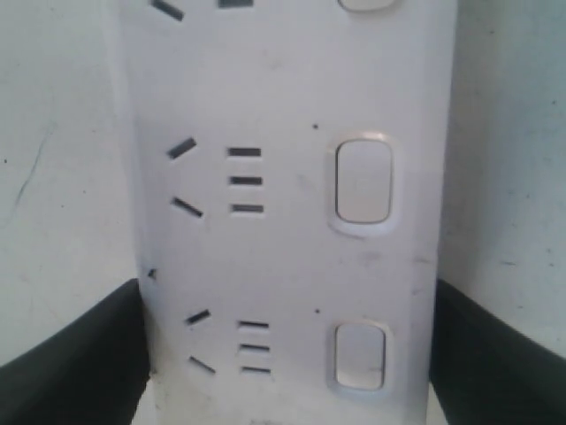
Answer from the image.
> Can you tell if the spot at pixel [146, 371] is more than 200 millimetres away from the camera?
no
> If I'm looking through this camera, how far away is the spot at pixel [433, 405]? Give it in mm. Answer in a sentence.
From the viewpoint of this photo, the spot at pixel [433, 405] is 122 millimetres away.
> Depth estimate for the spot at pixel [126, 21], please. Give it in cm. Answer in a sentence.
In this image, the depth of the spot at pixel [126, 21] is roughly 7.8 centimetres.
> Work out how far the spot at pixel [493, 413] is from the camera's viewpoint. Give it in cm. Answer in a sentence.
The distance from the camera to the spot at pixel [493, 413] is 8.4 centimetres.
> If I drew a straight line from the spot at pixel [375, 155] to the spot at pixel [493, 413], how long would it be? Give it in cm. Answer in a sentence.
Between the spot at pixel [375, 155] and the spot at pixel [493, 413], the distance is 5.5 centimetres.
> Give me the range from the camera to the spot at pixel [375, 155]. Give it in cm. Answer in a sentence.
In camera coordinates, the spot at pixel [375, 155] has a depth of 7.6 centimetres.
